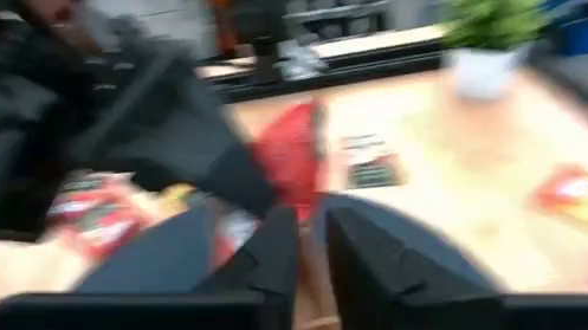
Give me the range from the camera to the spot at pixel <189, 156>. Use a full sentence.
Answer:
From the look of it, the spot at pixel <189, 156> is 15.1 centimetres from the camera.
How long would a straight line from the spot at pixel <363, 133> to the spot at pixel <189, 156> be? Use a full sentence.
Answer:
From the spot at pixel <363, 133> to the spot at pixel <189, 156> it is 34.8 centimetres.
camera to the spot at pixel <183, 55> distance pls
Use a full sentence.
Answer:
The distance between the camera and the spot at pixel <183, 55> comes out to 14.5 centimetres.
